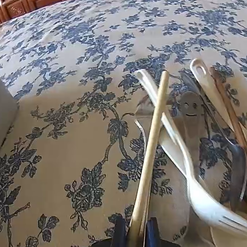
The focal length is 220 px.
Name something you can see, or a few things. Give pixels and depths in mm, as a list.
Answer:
- blue floral cloth (82, 44): 318 mm
- white fork (206, 204): 104 mm

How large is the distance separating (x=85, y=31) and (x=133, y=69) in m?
0.174

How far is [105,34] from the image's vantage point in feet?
1.054

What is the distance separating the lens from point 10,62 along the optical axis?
0.354 m

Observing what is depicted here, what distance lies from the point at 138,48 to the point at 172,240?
0.749ft

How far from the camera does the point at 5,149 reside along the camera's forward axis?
20.0cm

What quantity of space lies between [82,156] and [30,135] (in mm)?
68

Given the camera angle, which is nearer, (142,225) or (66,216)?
(142,225)

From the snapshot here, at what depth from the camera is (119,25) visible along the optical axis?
1.133 feet

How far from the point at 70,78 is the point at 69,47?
3.78 inches

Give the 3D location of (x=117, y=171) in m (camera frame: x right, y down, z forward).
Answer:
(-0.004, 0.034, 0.155)

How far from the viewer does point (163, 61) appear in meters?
0.241

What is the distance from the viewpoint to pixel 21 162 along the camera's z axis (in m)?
0.182

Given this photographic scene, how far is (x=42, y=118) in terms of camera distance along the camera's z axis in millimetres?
216

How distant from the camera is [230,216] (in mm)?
96

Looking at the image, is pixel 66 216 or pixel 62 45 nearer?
pixel 66 216

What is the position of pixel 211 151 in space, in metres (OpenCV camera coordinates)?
(0.062, 0.019, 0.151)

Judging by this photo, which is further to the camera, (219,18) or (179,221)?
(219,18)
